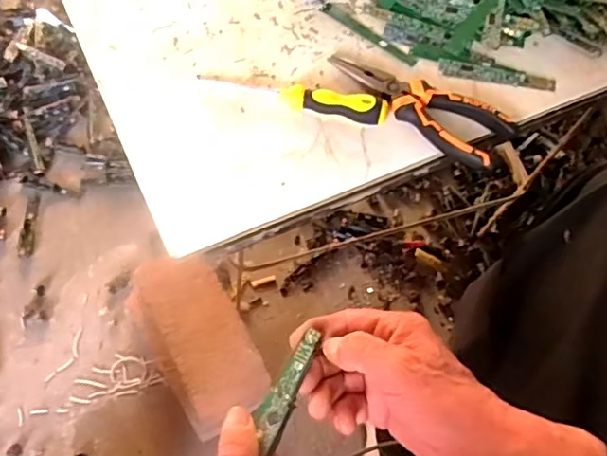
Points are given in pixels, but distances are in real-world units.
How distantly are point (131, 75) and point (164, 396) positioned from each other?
47.2 cm

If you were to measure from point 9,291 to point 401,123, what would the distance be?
621 millimetres

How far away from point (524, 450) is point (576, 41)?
0.364 m

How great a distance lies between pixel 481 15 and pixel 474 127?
10.1cm

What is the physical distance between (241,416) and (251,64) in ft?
0.906

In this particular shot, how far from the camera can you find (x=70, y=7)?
18.49 inches

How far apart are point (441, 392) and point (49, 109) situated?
80.3 centimetres

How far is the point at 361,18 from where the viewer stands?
1.649ft

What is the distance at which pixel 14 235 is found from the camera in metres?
0.819

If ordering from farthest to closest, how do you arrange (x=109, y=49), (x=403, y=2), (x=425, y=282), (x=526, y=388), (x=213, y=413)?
(x=425, y=282) > (x=213, y=413) > (x=403, y=2) > (x=109, y=49) > (x=526, y=388)

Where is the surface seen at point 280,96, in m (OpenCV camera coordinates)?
(-0.019, -0.107, 0.459)

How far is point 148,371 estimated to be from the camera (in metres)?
0.776

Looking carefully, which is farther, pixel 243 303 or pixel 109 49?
pixel 243 303

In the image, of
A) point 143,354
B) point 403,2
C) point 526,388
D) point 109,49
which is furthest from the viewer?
point 143,354

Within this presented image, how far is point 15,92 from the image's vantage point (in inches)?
35.20

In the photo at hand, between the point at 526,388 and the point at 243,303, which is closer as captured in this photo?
the point at 526,388

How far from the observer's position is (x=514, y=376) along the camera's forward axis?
42.9 cm

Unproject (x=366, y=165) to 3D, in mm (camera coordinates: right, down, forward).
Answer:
(49, -49, 444)

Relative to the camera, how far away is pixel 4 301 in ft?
2.570

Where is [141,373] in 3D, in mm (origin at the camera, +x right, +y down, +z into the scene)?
(-221, 198, 775)

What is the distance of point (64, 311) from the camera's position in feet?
2.591

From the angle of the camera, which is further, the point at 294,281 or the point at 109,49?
the point at 294,281

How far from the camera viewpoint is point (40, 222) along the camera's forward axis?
838 mm
